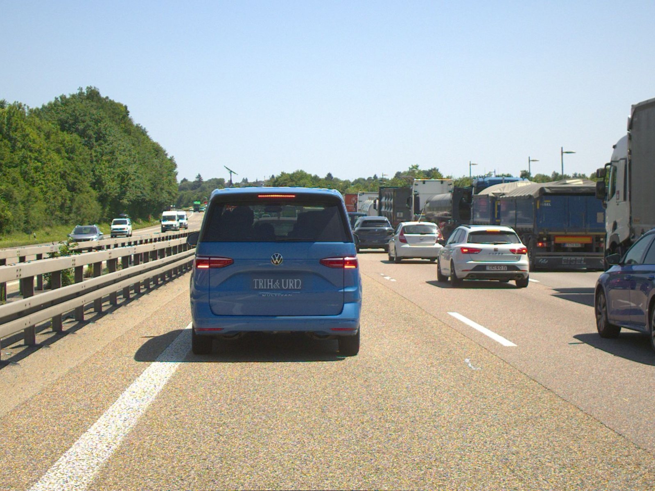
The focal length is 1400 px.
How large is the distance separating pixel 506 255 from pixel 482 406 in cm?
1969

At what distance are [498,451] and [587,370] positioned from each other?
5.40 meters

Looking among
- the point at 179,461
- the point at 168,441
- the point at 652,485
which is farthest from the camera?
the point at 168,441

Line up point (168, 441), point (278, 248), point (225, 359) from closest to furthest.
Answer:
point (168, 441) → point (278, 248) → point (225, 359)

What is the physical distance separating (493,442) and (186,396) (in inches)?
135

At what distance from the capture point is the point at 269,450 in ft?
30.9

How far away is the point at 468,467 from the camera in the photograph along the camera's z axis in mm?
8876

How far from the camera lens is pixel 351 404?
465 inches

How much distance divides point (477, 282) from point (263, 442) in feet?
73.7

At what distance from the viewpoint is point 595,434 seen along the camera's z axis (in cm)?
1028

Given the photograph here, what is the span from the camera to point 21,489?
8.08 m

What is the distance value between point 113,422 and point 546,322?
12.0 meters

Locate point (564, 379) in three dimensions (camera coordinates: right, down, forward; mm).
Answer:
(2333, 1309, 13864)

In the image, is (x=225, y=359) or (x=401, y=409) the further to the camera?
(x=225, y=359)

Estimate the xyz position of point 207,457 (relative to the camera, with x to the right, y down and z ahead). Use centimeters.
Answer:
(-78, 136, 907)

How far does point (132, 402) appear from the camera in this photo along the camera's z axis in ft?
38.9

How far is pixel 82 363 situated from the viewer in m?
15.0

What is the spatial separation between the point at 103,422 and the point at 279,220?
438 centimetres

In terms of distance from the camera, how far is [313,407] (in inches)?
461

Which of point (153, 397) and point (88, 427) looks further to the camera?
point (153, 397)

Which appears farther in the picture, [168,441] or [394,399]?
[394,399]

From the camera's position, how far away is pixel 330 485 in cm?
814

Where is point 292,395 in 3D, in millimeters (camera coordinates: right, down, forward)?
(-309, 1321, 12435)
